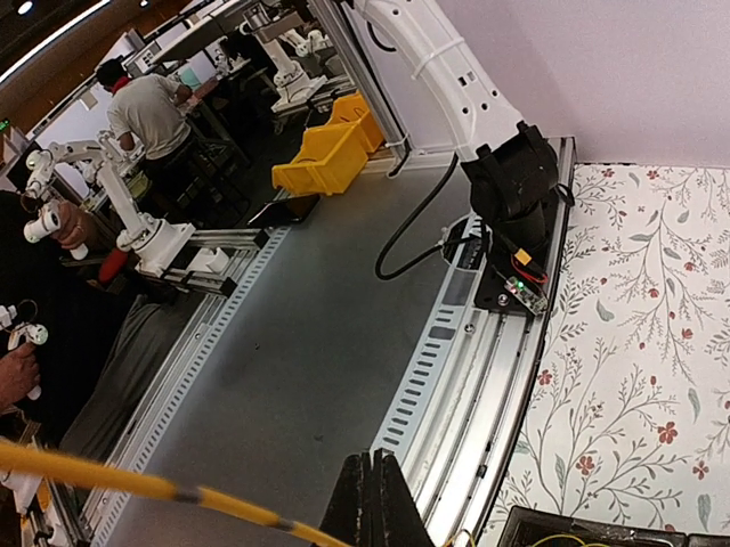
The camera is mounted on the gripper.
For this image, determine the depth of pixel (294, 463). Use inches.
15.1 inches
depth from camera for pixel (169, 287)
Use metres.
0.816 metres
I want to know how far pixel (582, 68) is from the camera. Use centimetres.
42.3 centimetres
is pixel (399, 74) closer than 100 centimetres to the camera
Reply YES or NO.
YES
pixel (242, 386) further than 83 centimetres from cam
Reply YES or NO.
NO
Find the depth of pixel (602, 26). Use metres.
0.360 metres
